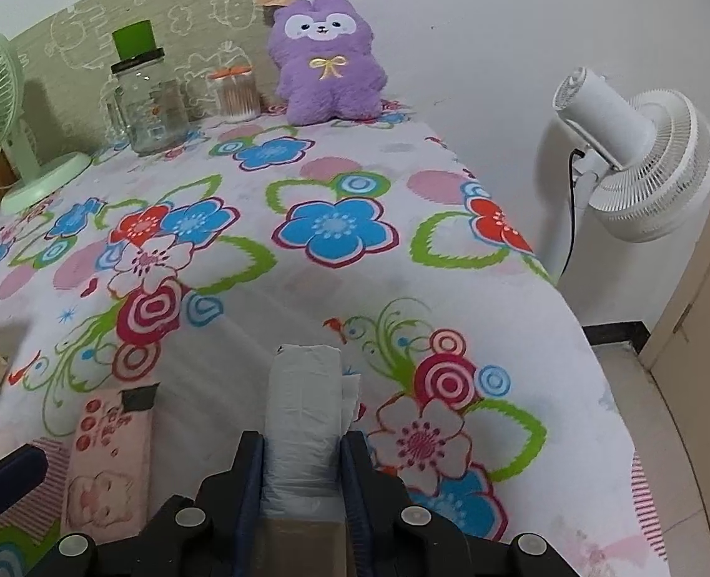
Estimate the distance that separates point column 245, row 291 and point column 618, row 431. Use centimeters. About 20.5 cm, straight-line.
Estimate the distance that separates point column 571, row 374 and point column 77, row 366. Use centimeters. About 25.9 cm, straight-line.
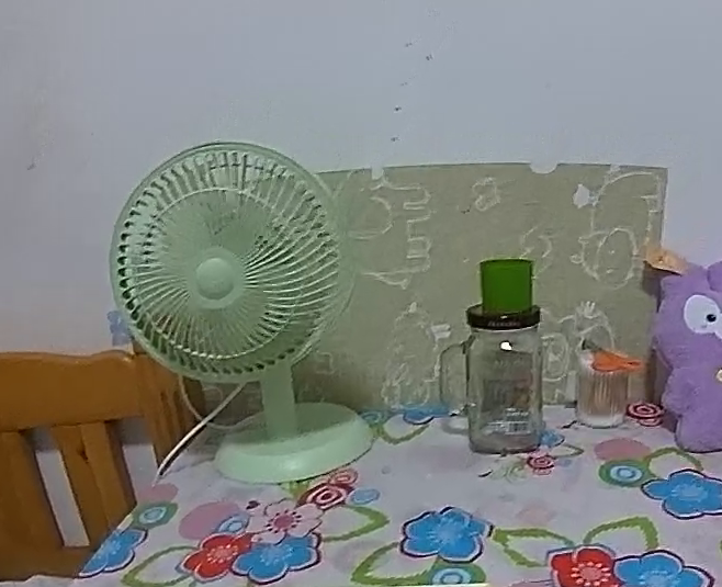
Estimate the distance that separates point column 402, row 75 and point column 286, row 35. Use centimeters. About 14.7 cm, straight-line.
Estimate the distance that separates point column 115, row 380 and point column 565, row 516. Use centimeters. About 58.6 cm, straight-line.
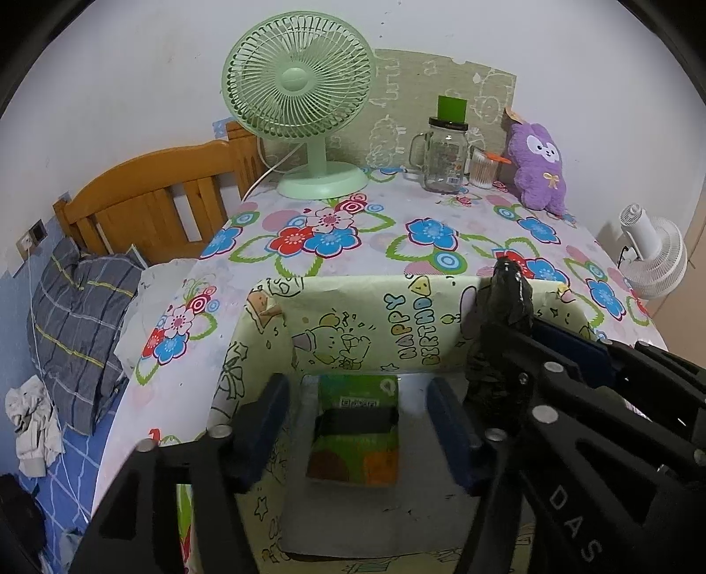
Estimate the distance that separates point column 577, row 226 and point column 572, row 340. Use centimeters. About 53.7 cm, straight-line.
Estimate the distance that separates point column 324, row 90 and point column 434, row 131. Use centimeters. About 21.2 cm, straight-line.
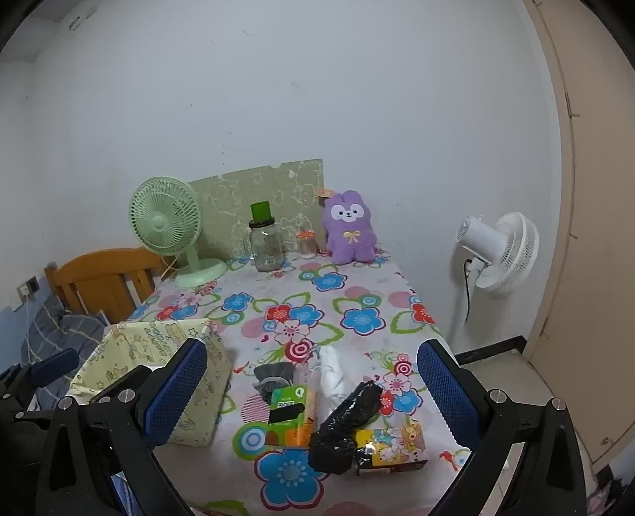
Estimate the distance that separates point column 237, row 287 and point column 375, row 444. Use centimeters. About 51.7 cm, straight-line.
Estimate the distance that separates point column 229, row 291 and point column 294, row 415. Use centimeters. About 44.2 cm, straight-line.
